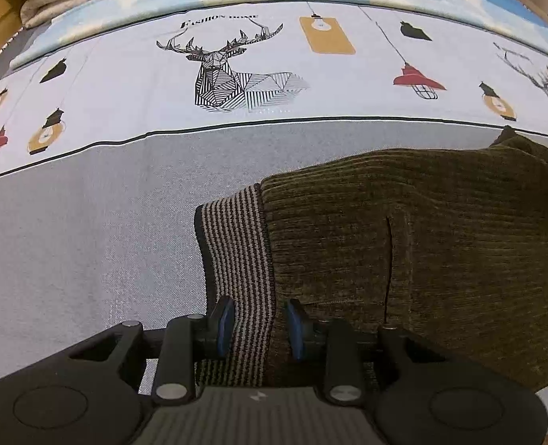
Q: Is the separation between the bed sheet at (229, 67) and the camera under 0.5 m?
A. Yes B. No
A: A
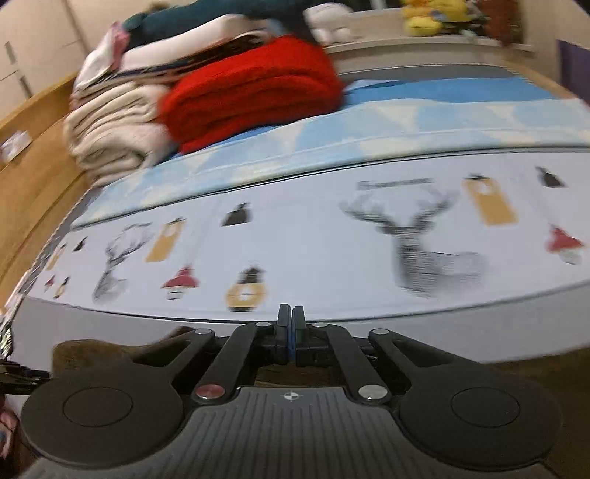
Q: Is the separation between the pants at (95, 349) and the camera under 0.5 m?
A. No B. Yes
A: B
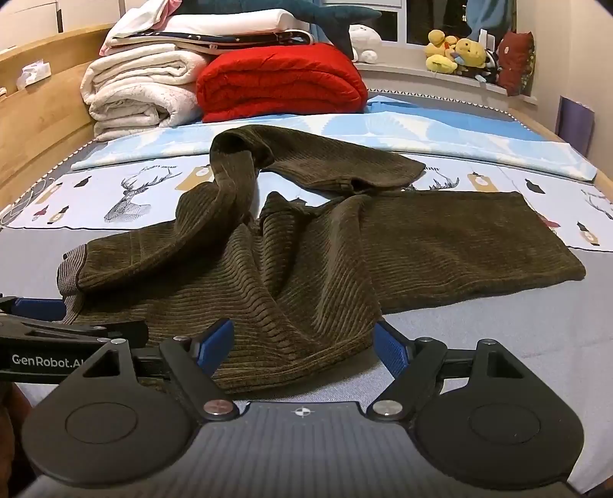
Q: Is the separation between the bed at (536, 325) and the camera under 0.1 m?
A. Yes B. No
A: B
